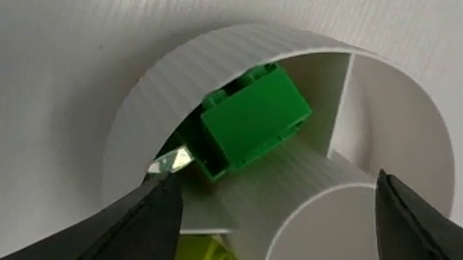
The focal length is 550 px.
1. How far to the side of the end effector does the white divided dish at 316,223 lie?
right: 1.3 cm
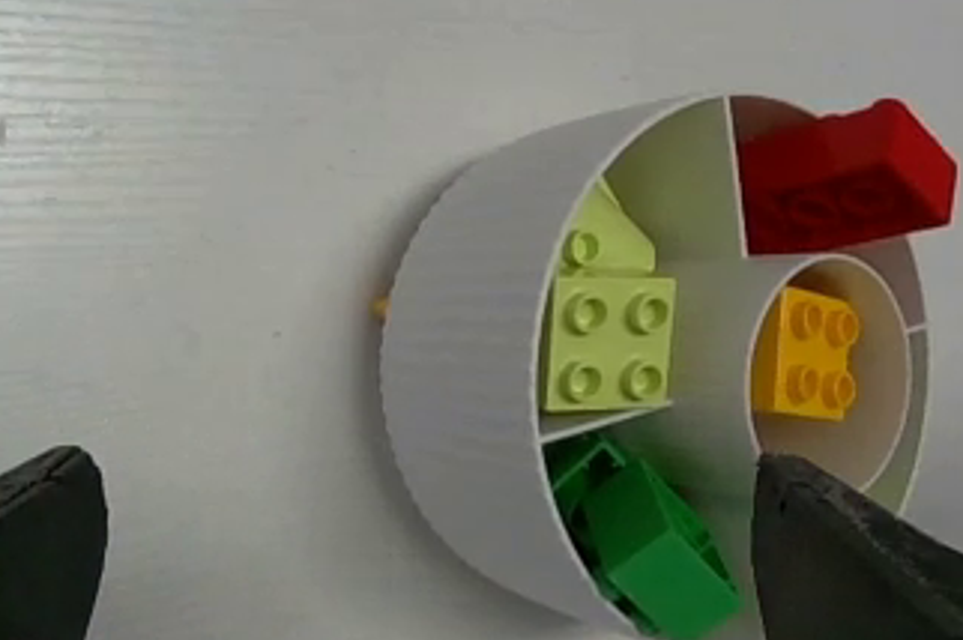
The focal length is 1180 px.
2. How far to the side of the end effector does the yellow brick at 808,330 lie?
right: 9.0 cm
